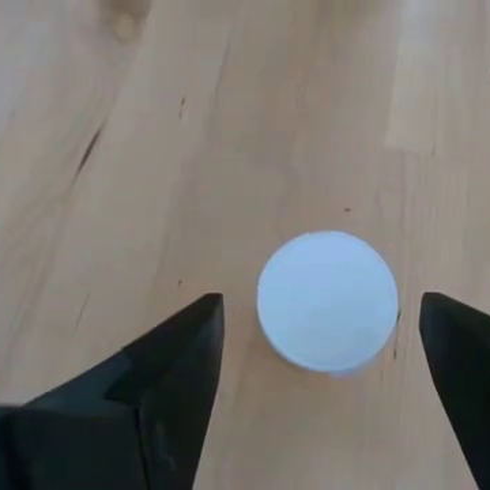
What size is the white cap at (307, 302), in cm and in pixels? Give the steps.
Real size ≈ 4.4 cm
Opposite edges: (256, 302), (398, 302)
Size in the image = 398 − 256 = 142 px
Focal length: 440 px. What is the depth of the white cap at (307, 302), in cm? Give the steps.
Distance from the camera = focal length × real size ÷ size in the image = 440 × 4.4 ÷ 142 = 13.6 cm
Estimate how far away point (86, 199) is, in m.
0.210
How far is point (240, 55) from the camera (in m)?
0.241
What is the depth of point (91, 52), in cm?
23.5
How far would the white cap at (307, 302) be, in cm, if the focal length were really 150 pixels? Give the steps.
Distance from the camera = focal length × real size ÷ size in the image = 150 × 4.4 ÷ 142 = 4.6 cm
